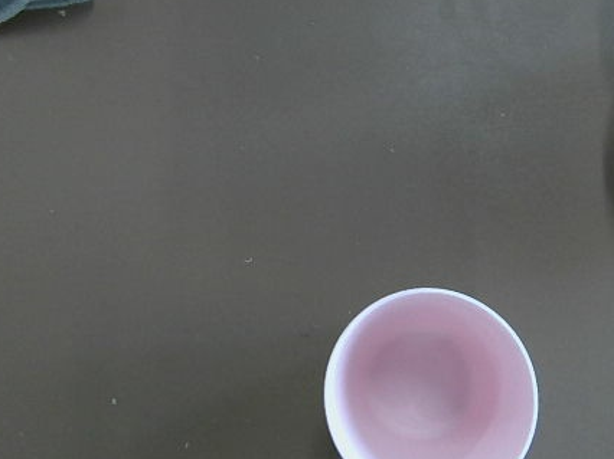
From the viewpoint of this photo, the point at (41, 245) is 13.8in away.
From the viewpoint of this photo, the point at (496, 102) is 13.2in away.
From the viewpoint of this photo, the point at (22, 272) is 13.8in away.
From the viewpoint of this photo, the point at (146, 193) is 13.7in away.
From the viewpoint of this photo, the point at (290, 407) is 12.7in away.
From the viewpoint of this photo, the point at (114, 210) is 13.7in away.
